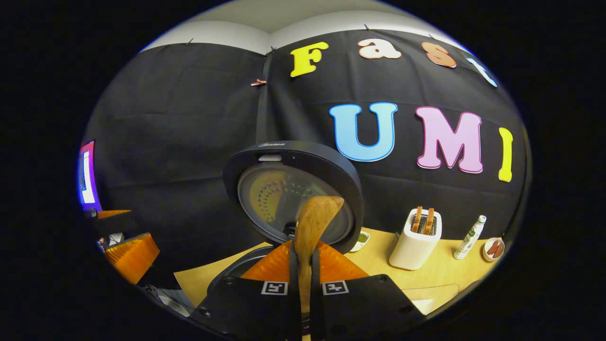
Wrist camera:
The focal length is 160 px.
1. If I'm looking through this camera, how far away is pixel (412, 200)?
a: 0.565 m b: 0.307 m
a: 0.565 m
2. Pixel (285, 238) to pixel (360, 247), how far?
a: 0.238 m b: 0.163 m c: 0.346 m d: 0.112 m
c: 0.346 m
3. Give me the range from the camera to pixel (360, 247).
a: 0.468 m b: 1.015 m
a: 0.468 m
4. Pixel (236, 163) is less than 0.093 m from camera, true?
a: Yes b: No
b: No
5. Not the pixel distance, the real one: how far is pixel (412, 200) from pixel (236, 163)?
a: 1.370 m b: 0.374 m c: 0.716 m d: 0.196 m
c: 0.716 m
